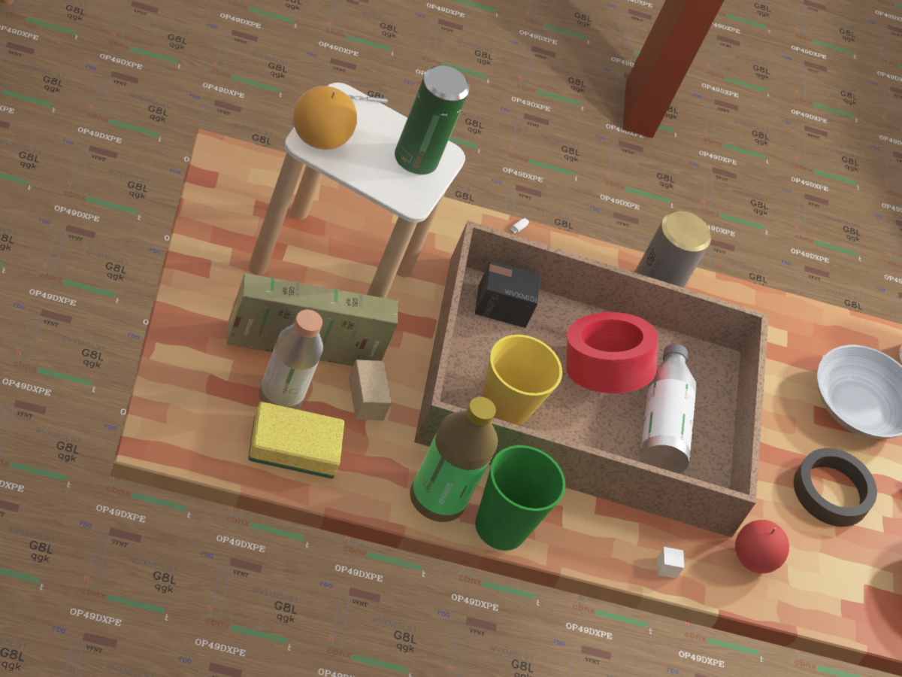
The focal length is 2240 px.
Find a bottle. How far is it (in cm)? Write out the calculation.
Pixel: (670, 413)
Opposite edges: (646, 405), (693, 410)
Size in pixels = √((693 - 646)² + (410 - 405)²) = 47 px
Actual size ≈ 5.7 cm
Distance = focal length × actual size / size in pixels = 2240 × 5.7 / 47 = 271.7 cm
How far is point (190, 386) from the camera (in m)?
2.591
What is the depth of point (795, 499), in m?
2.748
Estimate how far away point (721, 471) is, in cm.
273.8
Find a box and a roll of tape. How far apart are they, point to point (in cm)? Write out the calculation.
Box: at (507, 294), depth ≈ 274.7 cm
Roll of tape: at (823, 505), depth ≈ 272.2 cm
Difference across the image ≈ 46.1 cm
Depth difference = 274.7 - 272.2 = 2.5 cm
Straight-line distance = √(difference across the image² + depth difference²) = √(46.1² + 2.5²) = 46.2 cm
